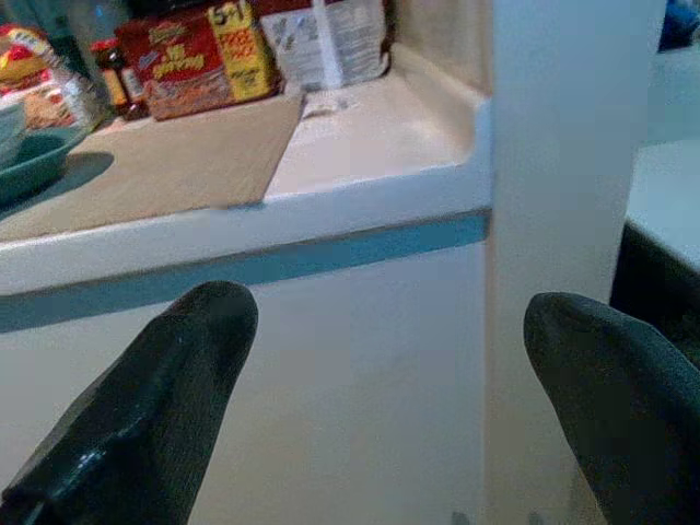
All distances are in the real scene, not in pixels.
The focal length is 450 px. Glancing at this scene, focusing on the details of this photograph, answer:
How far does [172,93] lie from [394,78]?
29.2 centimetres

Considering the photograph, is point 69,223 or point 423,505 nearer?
point 69,223

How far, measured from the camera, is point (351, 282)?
0.33m

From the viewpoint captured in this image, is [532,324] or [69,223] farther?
[69,223]

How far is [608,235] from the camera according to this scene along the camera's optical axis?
298 millimetres

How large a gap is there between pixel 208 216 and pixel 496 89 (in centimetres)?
19.1

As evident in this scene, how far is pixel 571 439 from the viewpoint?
8.5 centimetres

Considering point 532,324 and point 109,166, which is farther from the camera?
point 109,166

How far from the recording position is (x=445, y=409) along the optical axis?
418mm

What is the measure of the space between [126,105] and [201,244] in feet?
1.53

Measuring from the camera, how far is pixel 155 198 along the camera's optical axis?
1.088 ft

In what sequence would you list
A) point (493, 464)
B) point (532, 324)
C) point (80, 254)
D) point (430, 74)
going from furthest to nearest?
point (493, 464) → point (430, 74) → point (80, 254) → point (532, 324)

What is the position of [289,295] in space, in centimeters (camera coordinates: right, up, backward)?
(-4.9, -2.5, -33.4)

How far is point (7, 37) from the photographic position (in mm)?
559

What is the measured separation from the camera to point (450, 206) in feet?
0.93

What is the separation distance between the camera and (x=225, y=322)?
86mm

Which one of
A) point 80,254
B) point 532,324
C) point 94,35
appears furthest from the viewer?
point 94,35

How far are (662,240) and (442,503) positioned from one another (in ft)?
1.27

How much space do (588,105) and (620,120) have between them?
0.02 meters

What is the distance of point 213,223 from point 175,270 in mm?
51

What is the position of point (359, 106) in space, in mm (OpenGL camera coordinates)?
(6, 166, -470)

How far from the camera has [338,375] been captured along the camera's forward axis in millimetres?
388

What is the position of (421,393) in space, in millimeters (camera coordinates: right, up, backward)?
(62, -119, -403)
